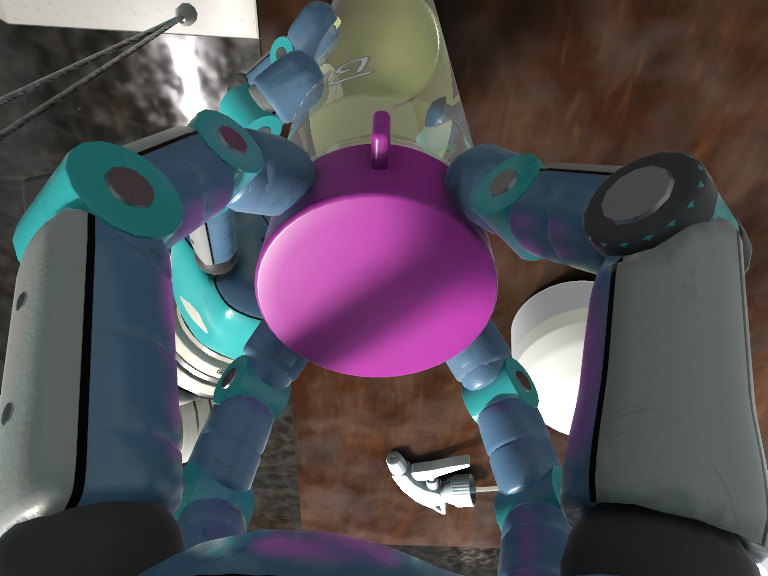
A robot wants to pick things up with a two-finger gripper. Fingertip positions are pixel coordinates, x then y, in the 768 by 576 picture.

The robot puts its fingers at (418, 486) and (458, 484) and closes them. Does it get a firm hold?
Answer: No

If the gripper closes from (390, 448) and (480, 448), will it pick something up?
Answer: No

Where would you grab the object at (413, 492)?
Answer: [[390, 475], [476, 471]]

